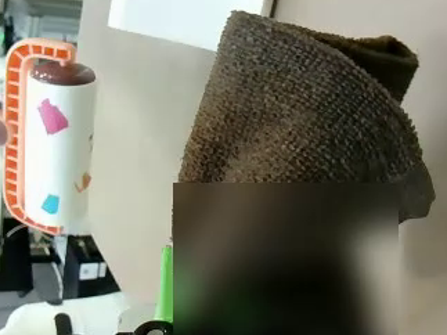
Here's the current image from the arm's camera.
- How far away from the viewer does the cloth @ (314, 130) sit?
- 113 mm
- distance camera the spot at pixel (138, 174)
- 537 mm
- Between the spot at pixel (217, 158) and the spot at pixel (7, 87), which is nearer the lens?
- the spot at pixel (217, 158)
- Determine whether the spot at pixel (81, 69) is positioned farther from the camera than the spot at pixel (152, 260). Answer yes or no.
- no
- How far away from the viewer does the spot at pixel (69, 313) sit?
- 700 mm
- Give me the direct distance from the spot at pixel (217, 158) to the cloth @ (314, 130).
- 26 mm
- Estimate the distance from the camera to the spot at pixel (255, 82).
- 121 mm
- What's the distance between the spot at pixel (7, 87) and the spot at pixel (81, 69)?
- 53 mm
